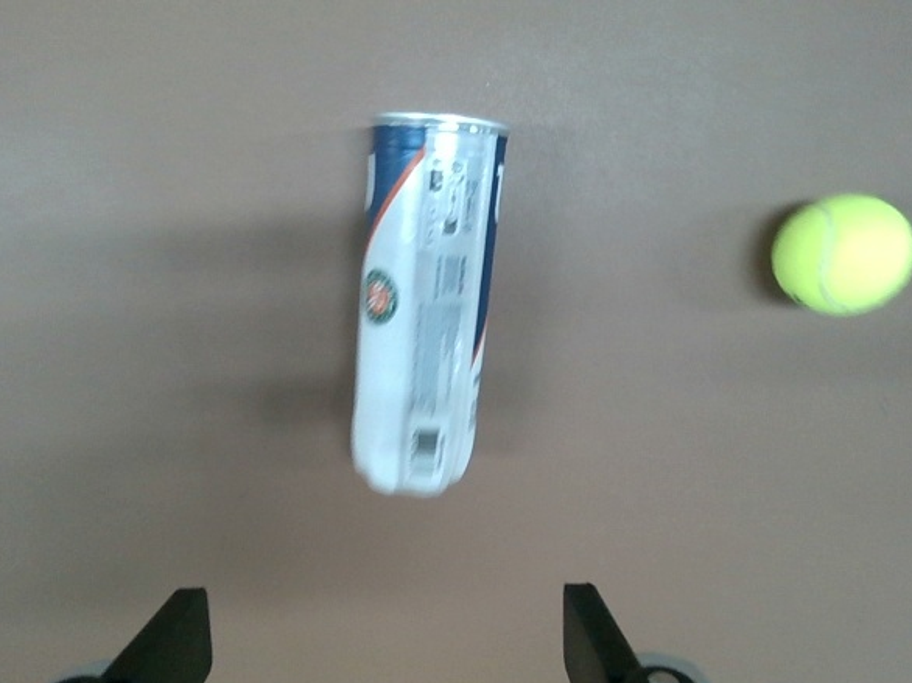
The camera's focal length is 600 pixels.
- jaw tips to the can seen at (434, 164) forward along the tool axis (cm): 16.2
- up/down move to align with the can seen at (434, 164) (tool frame) (cm; count down as positive): -15.0
- the can seen at (434, 164) left/right of gripper: right
